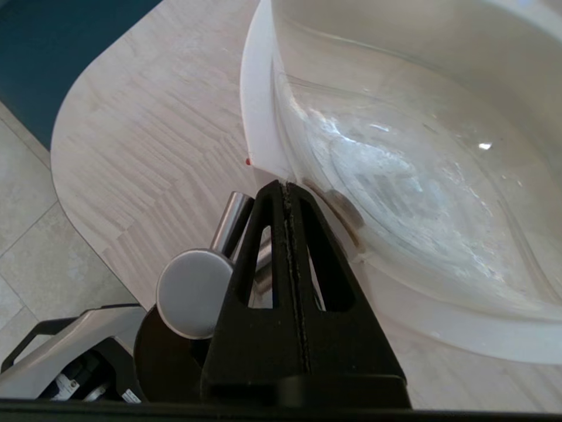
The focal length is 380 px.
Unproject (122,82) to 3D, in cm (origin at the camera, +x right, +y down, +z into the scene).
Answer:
(-18.0, -14.4, 40.9)

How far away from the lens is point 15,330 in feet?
3.498

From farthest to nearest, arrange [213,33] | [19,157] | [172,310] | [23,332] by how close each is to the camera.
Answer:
[19,157] → [23,332] → [213,33] → [172,310]

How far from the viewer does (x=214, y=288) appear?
116 millimetres

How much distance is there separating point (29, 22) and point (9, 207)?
2.140ft

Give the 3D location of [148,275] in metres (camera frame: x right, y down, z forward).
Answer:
(-0.129, 0.063, 0.353)

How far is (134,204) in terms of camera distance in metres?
0.372

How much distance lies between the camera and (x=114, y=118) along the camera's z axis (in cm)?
39.8

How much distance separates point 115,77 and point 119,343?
64.2 centimetres

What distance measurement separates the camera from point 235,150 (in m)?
0.382

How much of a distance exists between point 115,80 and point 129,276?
22.3 cm

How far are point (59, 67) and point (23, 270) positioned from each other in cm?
70.0

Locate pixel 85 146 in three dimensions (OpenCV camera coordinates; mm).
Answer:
(-213, -70, 392)

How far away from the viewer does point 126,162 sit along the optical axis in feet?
1.260

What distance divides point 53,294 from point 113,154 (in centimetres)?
92.1

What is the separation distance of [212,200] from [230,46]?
178mm

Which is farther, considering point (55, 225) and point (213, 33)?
point (55, 225)

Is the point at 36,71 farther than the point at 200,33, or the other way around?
the point at 36,71

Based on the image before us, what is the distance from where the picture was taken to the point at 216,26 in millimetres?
420

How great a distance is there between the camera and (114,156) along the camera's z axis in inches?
15.24

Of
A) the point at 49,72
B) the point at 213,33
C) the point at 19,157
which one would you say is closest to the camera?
the point at 213,33

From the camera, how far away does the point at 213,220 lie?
1.198ft
